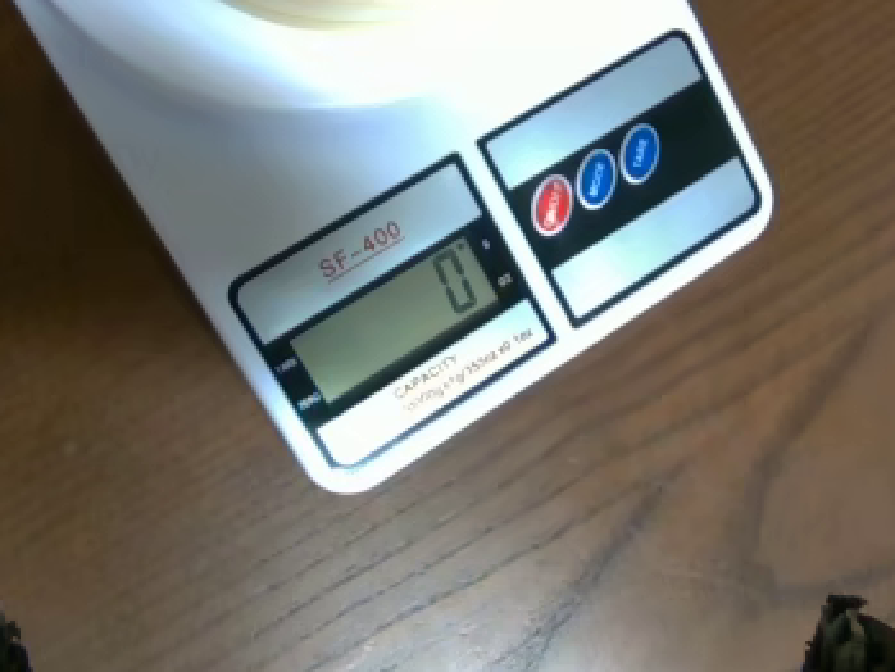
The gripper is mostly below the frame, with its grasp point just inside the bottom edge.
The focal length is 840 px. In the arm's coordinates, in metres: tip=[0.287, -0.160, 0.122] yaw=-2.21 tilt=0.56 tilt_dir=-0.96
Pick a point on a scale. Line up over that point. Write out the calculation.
Scale: at (442, 175)
Spot straight below the gripper: (321, 523)
Error right in the image ≈ 0.026 m
Error up in the image ≈ 0.089 m
Image right, in the arm's axes = (cos(yaw), sin(yaw)) = (cos(-2.21), sin(-2.21)) = (-0.597, -0.803)
Image up, in the arm's axes = (-sin(yaw), cos(yaw)) = (0.803, -0.597)
Move = error right × image right + error up × image up = 0.026 × (-0.597, -0.803) + 0.089 × (0.803, -0.597) = (0.056, -0.074) m
Target = tip + move = (0.287, -0.160) + (0.056, -0.074) = (0.343, -0.234) m
Distance to move = √(0.056² + (-0.074)²) = 0.093 m
Lined up already (within 0.02 m)? 0.093 ≥ 0.02, so no
